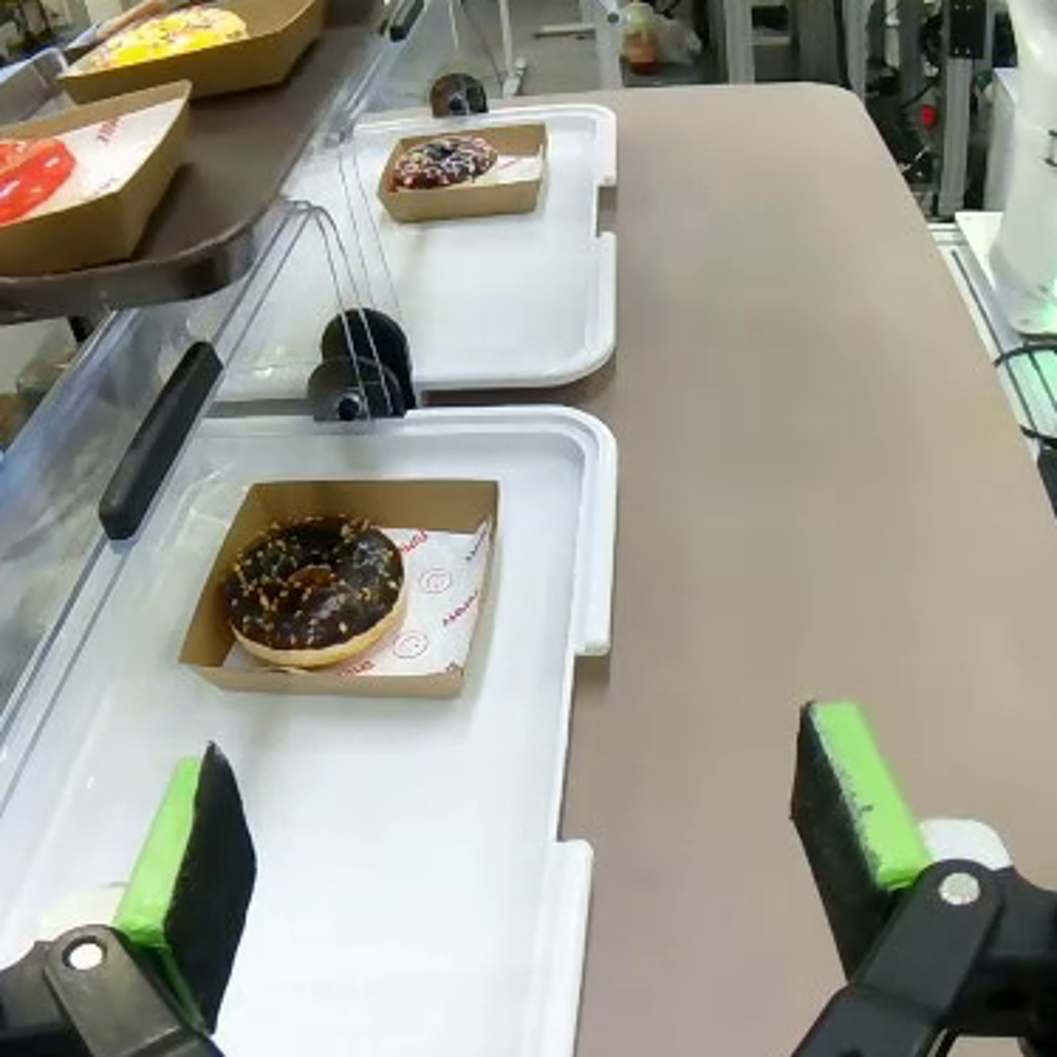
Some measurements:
**From this photo, how wide is the chocolate donut at pixel (317, 586)?
A) 18.8 cm
B) 81.1 cm
C) 9.1 cm
D) 39.1 cm**
C

**For the white tray at pixel (411, 959) and the chocolate donut at pixel (317, 586), which is farther from the camera?
A) the chocolate donut
B) the white tray**
A

